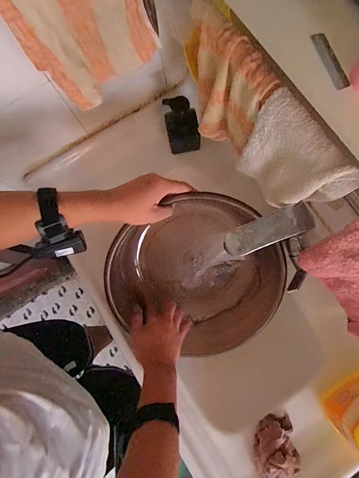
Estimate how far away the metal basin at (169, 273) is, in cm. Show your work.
Endpoints: (103, 273), (287, 273)
Physical span ≈ 38.1 cm
Apparent span = 287 - 103 = 184 px
Focal length ≈ 290 px
Depth = focal length × physical span / apparent span = 290 × 38.1 / 184 = 60.0 cm
